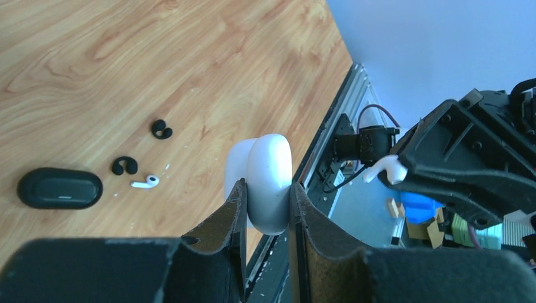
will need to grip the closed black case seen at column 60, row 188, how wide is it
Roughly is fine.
0.04 m
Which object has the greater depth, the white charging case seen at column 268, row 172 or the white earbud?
the white earbud
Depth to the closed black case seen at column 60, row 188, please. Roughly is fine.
0.26 m
